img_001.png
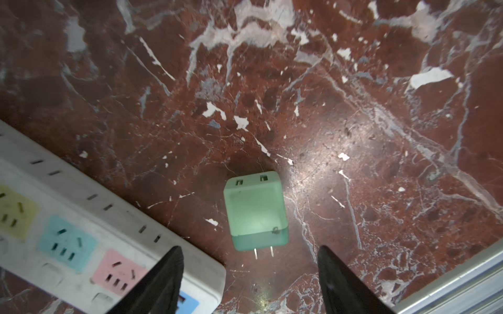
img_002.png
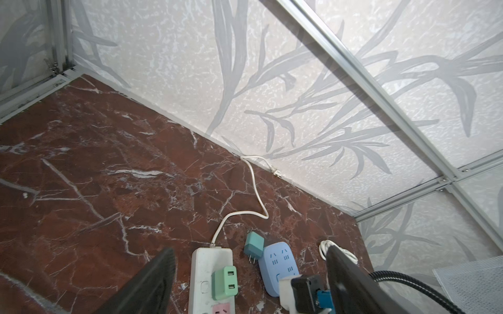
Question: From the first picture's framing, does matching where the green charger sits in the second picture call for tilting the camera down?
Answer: no

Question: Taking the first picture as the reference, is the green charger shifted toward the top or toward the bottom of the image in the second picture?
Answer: toward the bottom

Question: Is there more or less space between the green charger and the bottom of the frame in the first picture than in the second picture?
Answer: more

